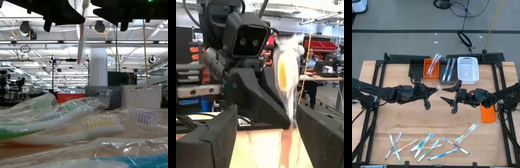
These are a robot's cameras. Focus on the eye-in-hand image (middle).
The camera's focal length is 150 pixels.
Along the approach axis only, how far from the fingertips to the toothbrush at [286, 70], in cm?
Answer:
about 2.3 cm
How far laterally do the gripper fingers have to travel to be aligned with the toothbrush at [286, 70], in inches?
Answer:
right: 0.7 in
